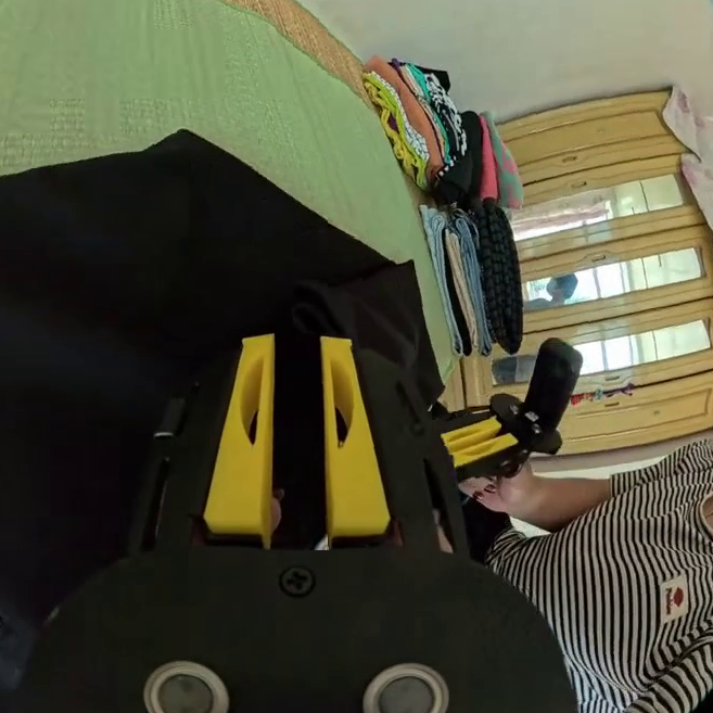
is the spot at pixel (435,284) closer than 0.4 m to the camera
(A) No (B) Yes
(A) No

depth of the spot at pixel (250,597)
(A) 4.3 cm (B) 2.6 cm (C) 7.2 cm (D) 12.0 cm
(A) 4.3 cm

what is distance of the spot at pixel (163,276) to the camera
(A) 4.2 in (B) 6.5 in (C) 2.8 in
(B) 6.5 in

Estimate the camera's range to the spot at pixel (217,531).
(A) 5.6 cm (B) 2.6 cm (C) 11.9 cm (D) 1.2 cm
(A) 5.6 cm

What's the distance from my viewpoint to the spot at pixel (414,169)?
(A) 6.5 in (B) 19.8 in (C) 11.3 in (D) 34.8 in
(D) 34.8 in

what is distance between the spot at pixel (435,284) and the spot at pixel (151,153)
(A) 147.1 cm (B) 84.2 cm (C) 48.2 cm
(B) 84.2 cm

